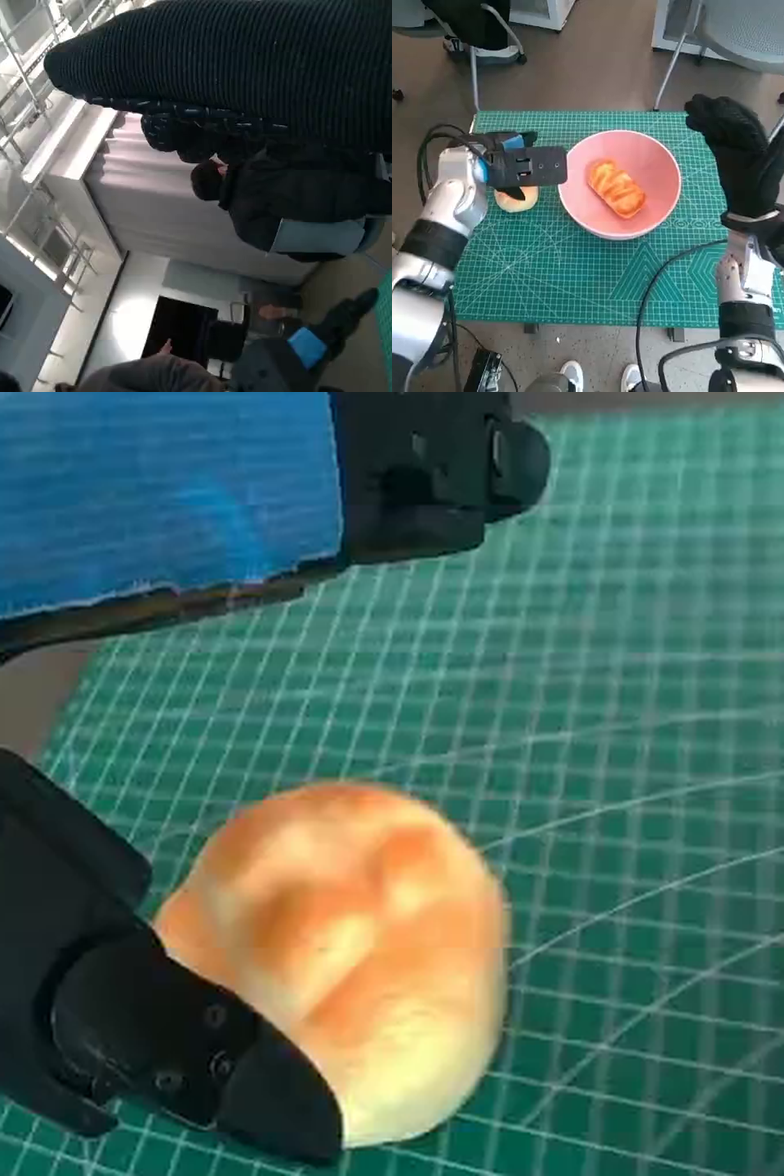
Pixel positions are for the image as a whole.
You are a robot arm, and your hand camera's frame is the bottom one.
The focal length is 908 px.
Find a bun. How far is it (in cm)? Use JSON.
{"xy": [351, 950], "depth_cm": 16.9}
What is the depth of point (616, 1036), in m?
0.19
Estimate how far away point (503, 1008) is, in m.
0.19
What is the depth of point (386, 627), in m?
0.29
